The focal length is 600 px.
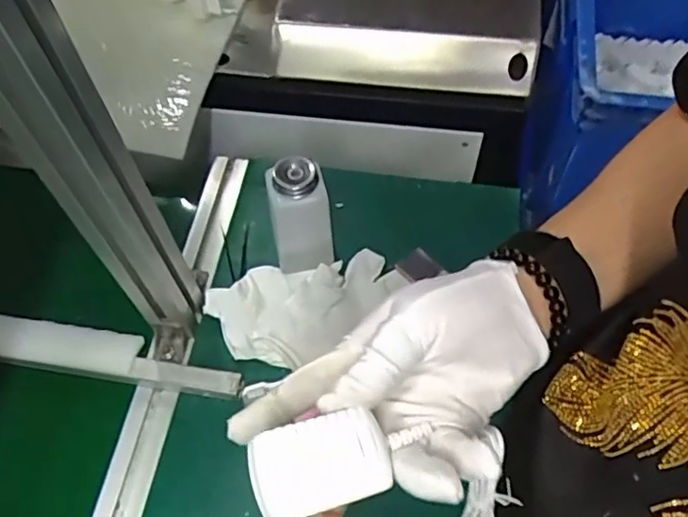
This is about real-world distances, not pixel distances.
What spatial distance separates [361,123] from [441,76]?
339mm

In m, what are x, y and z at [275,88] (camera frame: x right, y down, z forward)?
(-0.080, -0.198, 0.707)

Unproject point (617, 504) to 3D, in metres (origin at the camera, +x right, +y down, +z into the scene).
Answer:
(0.119, 0.107, 0.258)

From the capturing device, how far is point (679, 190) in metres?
0.328

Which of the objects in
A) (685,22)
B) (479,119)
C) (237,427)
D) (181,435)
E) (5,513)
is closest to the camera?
(237,427)

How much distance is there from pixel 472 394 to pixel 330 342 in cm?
27.5

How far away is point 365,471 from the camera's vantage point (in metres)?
0.259

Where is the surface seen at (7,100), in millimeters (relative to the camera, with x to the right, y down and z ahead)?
(-174, -81, 310)

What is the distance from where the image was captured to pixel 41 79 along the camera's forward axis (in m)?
0.301

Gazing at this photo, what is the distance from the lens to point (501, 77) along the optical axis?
1059mm

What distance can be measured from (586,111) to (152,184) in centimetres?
48.3

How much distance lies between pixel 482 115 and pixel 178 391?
447mm

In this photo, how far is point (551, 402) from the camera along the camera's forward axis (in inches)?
12.22

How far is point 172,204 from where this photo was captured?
2.243 feet

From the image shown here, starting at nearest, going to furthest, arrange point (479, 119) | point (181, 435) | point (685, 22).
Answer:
point (181, 435) → point (479, 119) → point (685, 22)

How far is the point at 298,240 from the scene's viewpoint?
546 mm

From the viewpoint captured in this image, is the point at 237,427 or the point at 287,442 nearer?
the point at 287,442

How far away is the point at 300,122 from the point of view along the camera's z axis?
74.4 centimetres

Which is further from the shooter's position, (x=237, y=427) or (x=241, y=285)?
(x=241, y=285)

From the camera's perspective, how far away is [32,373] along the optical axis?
55.5cm

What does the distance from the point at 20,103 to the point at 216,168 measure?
35.9cm

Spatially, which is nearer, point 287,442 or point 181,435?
point 287,442

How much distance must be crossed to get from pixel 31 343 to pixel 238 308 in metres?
0.189
